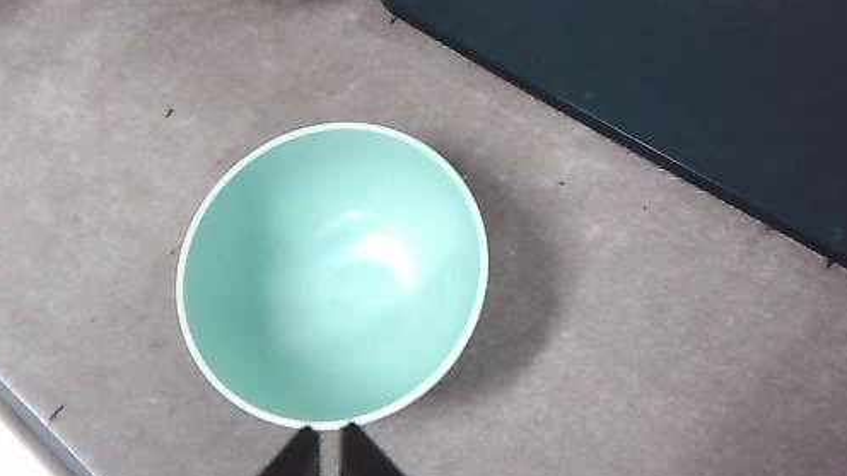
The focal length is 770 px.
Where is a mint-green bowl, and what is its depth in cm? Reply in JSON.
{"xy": [333, 272], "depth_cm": 34.2}
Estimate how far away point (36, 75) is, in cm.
42.8
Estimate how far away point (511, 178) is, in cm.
33.6
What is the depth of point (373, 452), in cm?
10.9
